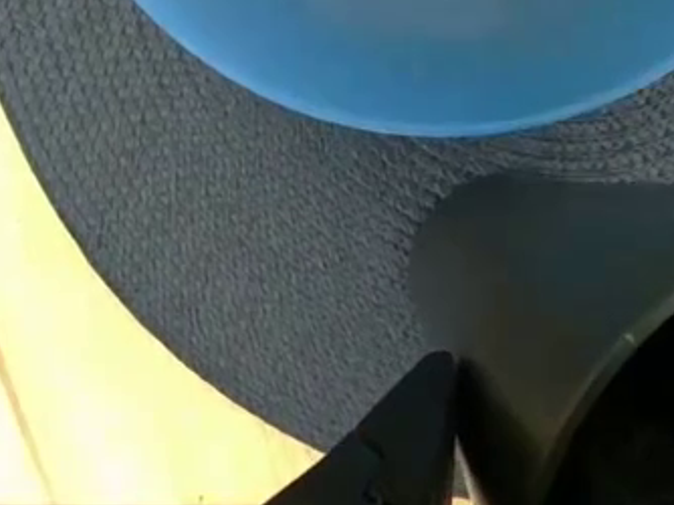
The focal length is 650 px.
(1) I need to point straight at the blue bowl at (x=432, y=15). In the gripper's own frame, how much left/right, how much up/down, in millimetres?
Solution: left: 7, then up: 56
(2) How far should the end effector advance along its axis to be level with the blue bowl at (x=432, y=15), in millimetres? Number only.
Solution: 88
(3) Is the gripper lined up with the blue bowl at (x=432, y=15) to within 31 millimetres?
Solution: No.
